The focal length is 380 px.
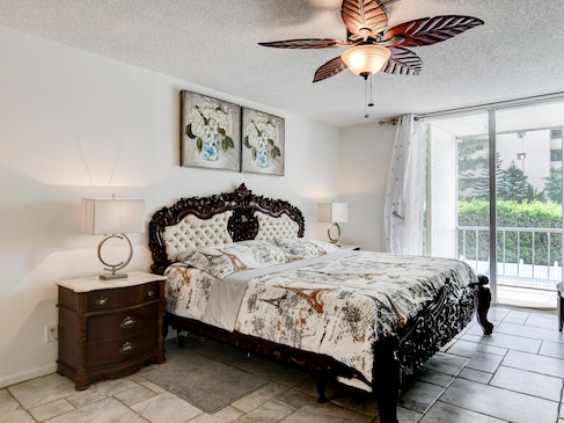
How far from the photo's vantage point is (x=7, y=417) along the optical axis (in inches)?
97.5

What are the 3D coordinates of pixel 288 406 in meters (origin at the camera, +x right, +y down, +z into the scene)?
(0.05, 1.29, 2.57)

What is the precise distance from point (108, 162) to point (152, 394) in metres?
2.00

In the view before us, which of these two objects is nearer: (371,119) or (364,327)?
(364,327)

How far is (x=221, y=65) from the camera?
3578mm

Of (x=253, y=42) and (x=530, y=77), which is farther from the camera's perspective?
(x=530, y=77)

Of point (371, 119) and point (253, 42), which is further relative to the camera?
point (371, 119)

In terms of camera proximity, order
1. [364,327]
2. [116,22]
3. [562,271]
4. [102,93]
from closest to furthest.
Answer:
[364,327], [116,22], [102,93], [562,271]

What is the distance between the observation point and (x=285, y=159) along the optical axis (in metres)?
5.29

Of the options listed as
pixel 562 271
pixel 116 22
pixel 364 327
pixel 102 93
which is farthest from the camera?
pixel 562 271

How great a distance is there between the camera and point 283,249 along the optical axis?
423cm

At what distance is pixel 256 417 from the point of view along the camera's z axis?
2.43 metres

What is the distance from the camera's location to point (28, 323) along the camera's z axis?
3.02m

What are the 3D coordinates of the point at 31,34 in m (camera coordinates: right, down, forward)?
(-1.95, -1.39, 2.98)

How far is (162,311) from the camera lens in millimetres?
3291

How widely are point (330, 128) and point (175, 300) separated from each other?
12.7 ft

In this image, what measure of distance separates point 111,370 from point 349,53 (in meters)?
2.84

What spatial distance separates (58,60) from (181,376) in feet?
8.99

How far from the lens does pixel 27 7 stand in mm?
2581

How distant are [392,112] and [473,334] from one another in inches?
121

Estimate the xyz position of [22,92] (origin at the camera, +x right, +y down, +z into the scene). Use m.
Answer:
(-2.00, -0.92, 2.97)

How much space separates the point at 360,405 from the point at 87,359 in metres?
1.99

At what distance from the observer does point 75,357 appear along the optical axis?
2877 mm
